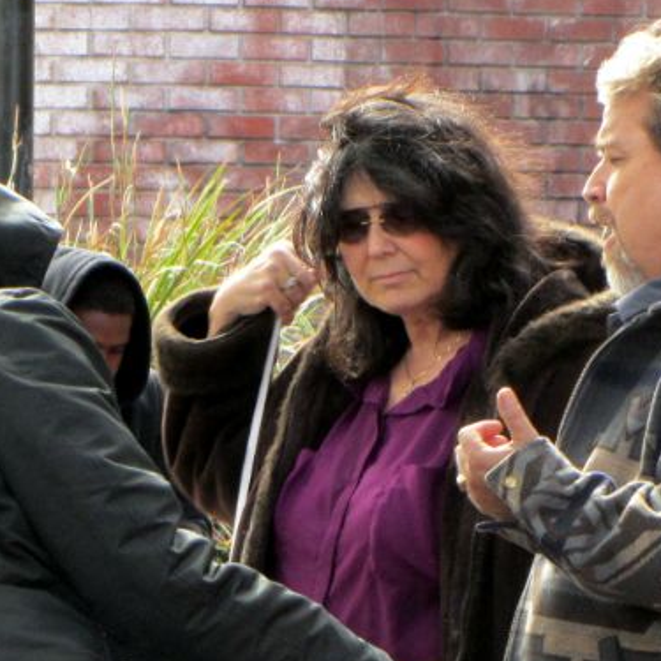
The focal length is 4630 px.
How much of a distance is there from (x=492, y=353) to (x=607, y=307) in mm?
280

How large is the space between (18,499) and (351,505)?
1994 millimetres

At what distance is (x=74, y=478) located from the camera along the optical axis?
5707 millimetres

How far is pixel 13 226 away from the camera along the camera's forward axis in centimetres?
620

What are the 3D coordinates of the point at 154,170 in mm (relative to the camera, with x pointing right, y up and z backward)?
(-597, 543, -15694)

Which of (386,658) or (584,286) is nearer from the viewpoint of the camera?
(386,658)

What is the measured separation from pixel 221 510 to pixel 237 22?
686 cm

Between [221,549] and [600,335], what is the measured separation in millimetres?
3657

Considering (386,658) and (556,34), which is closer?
(386,658)

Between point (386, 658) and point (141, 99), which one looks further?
point (141, 99)

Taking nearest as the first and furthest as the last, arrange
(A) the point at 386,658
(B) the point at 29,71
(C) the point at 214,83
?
(A) the point at 386,658 < (B) the point at 29,71 < (C) the point at 214,83

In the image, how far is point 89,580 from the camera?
5.78 meters

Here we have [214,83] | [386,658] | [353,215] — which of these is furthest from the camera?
[214,83]

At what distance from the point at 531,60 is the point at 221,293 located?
7024 millimetres

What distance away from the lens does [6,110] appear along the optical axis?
12.1 m

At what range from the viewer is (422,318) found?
805 centimetres

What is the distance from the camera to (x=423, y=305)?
7.96 m

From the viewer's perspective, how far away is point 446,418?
25.6 ft

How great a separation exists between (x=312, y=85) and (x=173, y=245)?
126 inches

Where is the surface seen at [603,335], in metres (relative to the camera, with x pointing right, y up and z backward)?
(0.45, -0.01, -7.63)

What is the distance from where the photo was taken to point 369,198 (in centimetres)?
793

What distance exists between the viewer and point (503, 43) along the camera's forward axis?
1568 centimetres

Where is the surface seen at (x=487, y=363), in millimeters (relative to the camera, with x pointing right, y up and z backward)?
(264, -56, -7792)
